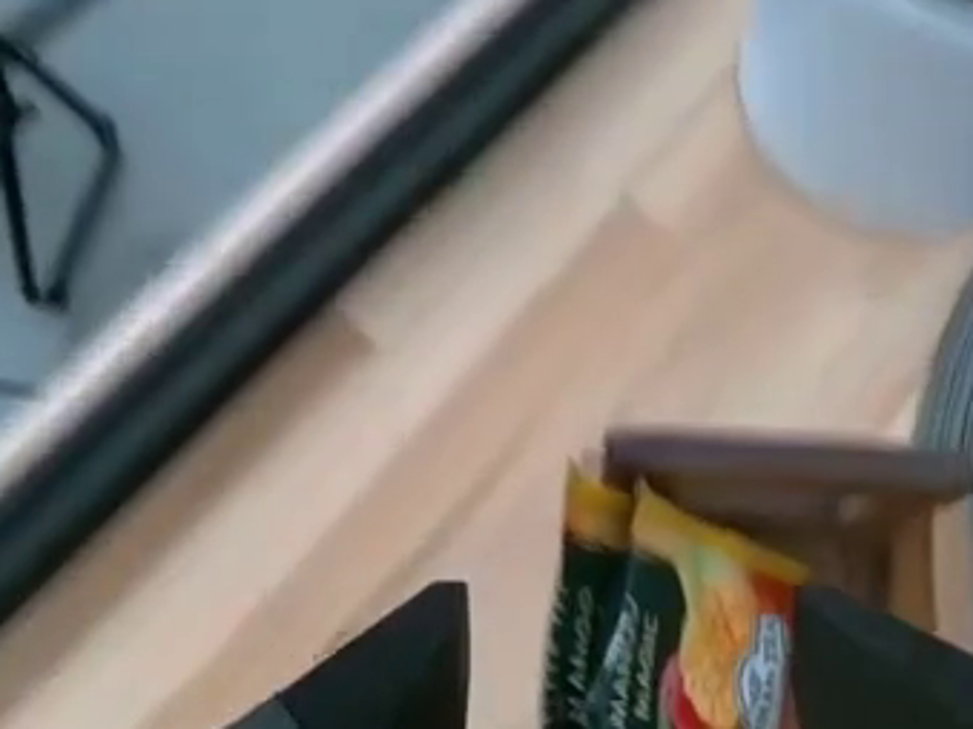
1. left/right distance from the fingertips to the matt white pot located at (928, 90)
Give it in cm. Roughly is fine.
right 7 centimeters
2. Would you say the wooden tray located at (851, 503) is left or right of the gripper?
right
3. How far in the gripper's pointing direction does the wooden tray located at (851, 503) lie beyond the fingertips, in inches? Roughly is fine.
3 inches
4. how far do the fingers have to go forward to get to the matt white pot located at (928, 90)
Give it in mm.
123 millimeters
